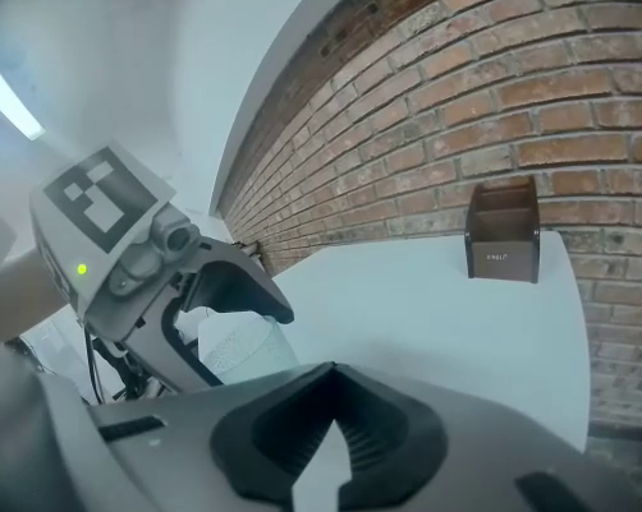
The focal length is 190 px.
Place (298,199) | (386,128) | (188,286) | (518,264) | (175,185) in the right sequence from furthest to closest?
(175,185), (298,199), (386,128), (518,264), (188,286)

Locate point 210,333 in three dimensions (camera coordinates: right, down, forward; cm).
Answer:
(-29.8, 20.1, 45.9)

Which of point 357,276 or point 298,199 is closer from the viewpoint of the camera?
point 357,276

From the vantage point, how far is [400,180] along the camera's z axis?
18.68 inches

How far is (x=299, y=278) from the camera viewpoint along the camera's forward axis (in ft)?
1.98

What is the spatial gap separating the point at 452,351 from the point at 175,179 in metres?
2.96

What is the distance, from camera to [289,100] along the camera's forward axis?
2.081ft

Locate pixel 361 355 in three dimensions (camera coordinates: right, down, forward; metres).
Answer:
(0.048, 0.122, 0.215)

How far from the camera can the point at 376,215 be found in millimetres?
589

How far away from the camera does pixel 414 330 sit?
8.36 inches

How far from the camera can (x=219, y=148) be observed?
990 millimetres

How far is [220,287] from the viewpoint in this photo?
17.7 cm

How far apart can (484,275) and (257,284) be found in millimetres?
300

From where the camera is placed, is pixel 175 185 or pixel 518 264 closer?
pixel 518 264

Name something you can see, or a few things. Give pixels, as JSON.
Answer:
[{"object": "cup", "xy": [246, 345]}]

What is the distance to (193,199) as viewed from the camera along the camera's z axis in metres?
2.22

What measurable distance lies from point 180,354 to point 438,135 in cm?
54.4

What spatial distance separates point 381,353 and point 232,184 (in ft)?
5.49
